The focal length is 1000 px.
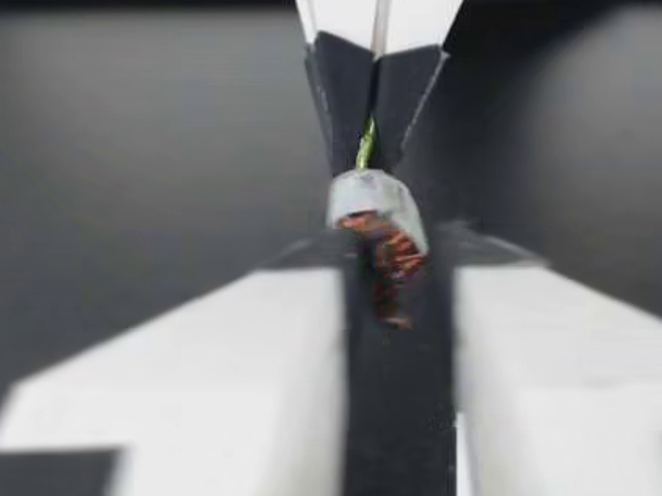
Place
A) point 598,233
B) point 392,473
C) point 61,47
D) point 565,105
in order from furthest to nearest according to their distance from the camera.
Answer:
point 61,47
point 565,105
point 598,233
point 392,473

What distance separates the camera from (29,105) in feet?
1.87

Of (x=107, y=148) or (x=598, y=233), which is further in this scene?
(x=107, y=148)

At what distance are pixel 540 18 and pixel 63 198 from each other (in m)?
0.30

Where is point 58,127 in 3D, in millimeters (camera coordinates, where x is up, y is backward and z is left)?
(65, -552, 147)

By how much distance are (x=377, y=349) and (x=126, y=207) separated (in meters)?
0.16

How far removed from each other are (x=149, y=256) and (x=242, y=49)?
0.18m

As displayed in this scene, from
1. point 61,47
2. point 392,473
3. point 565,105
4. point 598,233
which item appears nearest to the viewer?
point 392,473

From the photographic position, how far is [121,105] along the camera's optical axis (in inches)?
22.10

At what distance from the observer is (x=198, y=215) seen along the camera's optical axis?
0.49 m

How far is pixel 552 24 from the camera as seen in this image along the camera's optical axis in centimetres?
58.7

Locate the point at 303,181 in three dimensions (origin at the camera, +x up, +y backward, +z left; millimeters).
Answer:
(33, -501, 14)

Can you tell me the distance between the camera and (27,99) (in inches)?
22.63

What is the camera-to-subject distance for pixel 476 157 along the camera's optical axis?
1.648 feet

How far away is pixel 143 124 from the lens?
0.55 m

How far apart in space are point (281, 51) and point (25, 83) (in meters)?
0.15

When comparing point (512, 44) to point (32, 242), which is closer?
point (32, 242)

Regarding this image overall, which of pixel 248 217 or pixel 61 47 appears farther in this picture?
pixel 61 47

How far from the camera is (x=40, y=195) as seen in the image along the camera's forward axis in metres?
0.51

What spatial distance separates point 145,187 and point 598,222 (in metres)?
0.22

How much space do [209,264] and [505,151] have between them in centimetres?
16.0

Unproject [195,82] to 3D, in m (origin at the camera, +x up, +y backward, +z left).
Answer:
(0.094, -0.573, 0.077)

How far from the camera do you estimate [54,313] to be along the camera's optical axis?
1.477 feet
